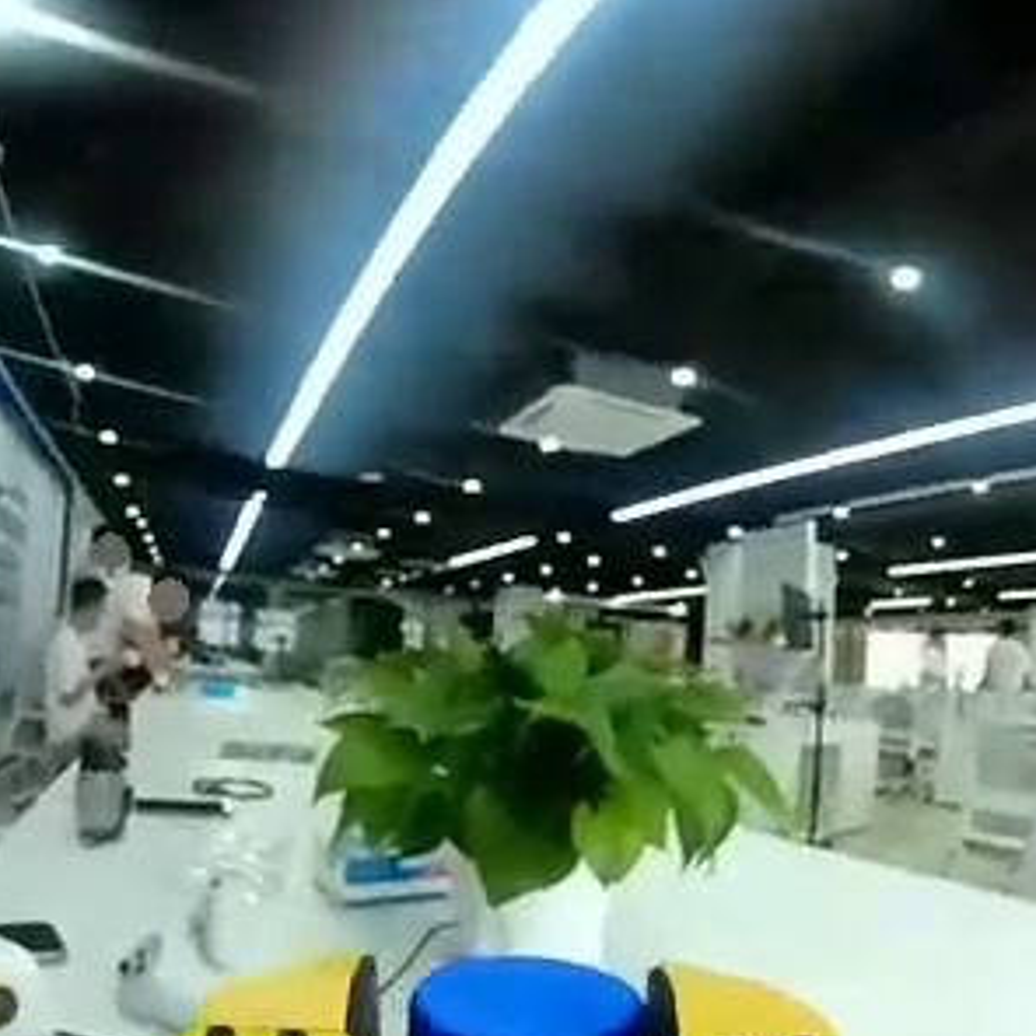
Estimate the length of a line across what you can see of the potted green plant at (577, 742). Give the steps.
True size ≈ 25.6 cm
Opposite edges: (417, 856), (680, 670)
Apparent size = √((680 − 417)² + (856 − 670)²) = 322 px
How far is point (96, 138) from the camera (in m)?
2.169
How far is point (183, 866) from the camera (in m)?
0.797
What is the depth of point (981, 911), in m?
0.733
